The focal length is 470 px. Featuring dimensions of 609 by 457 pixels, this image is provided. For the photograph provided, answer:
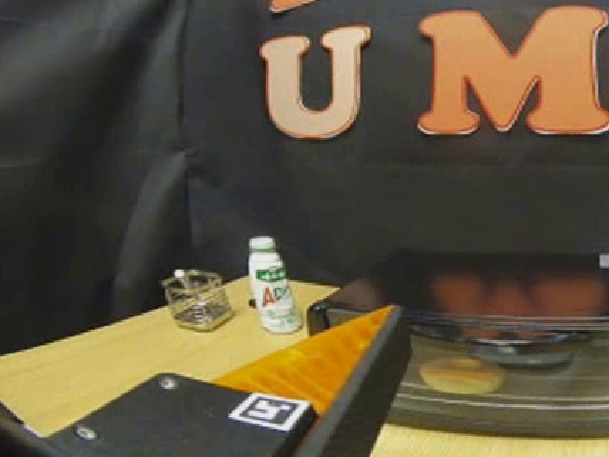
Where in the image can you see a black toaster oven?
(502, 289)

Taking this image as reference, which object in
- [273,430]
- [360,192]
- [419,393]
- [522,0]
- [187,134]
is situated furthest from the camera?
[187,134]

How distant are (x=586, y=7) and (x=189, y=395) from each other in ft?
2.944

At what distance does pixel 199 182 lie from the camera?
4.348 feet

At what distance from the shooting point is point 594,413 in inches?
13.25

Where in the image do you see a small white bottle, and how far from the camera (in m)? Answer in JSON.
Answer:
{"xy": [273, 285], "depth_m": 0.776}

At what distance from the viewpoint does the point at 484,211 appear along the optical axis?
0.843m

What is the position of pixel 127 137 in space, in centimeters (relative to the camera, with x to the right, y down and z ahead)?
(-53.6, -25.6, 126.4)

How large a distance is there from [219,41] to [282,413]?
1.280m

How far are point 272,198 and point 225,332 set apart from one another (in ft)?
1.464

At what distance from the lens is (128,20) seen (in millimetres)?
1166

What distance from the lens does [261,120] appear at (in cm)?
114.2

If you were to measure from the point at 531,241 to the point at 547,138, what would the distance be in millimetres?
228

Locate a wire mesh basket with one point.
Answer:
[199,299]

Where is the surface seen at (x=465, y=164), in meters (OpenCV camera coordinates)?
(0.308, -0.141, 0.846)

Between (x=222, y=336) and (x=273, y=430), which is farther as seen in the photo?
(x=222, y=336)

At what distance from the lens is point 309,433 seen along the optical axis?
89 millimetres

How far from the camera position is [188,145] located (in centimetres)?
133.0

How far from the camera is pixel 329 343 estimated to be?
5.28 inches

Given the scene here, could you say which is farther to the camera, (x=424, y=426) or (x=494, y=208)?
(x=494, y=208)
